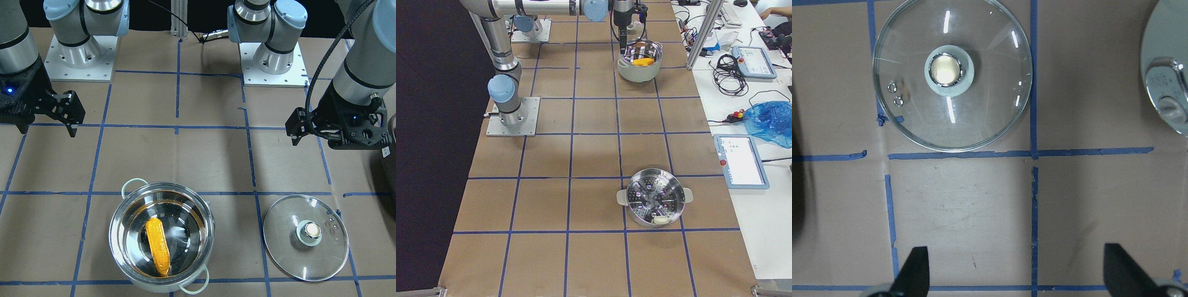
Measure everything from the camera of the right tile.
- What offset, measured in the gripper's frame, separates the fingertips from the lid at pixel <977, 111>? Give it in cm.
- left 3.4 cm; up 8.6 cm; forward 29.4 cm
